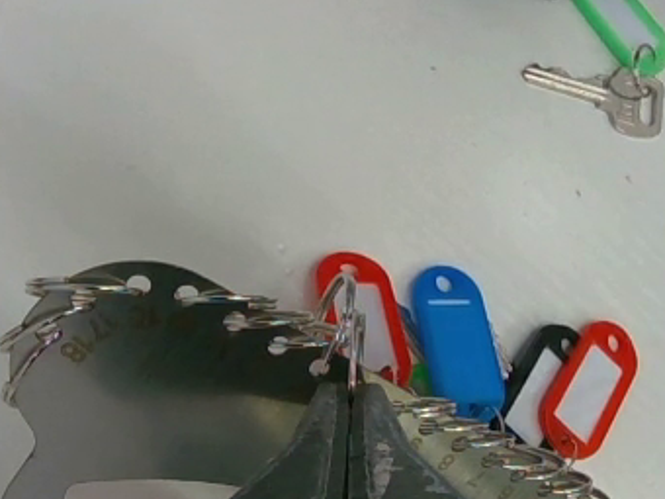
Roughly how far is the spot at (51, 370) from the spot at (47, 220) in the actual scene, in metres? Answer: 0.054m
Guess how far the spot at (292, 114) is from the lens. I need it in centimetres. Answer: 23.0cm
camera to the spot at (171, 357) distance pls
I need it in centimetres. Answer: 16.3cm
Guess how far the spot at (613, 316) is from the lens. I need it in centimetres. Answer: 23.9cm
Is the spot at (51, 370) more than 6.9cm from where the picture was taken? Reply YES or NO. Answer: YES
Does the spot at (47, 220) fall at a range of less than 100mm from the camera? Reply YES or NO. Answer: NO
